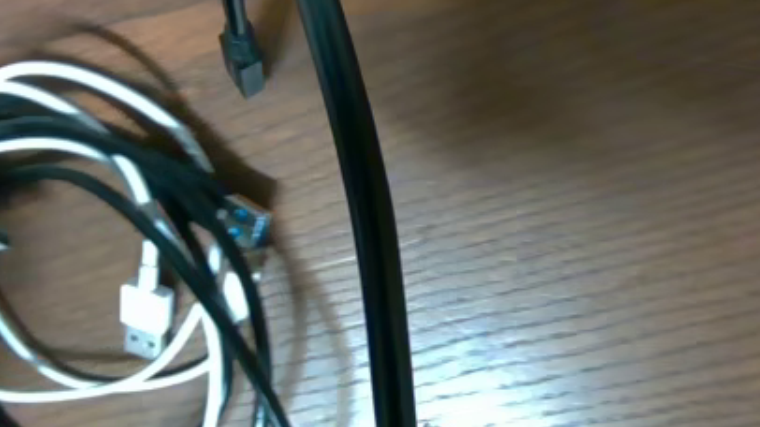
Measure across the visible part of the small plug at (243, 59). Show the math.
Actual span ≈ 1.6 cm
Edge pixels: (237, 35), (252, 95)
Apparent span = √((252 - 237)² + (95 - 35)²) = 62 px
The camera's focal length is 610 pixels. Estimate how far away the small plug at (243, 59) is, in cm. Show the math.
Depth = focal length × actual span / apparent span = 610 × 1.6 / 62 = 15.7 cm
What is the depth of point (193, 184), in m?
0.168
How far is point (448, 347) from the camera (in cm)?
17.5
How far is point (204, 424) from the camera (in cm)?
18.5
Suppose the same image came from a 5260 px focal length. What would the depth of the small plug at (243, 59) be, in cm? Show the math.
Depth = focal length × actual span / apparent span = 5260 × 1.6 / 62 = 135.7 cm
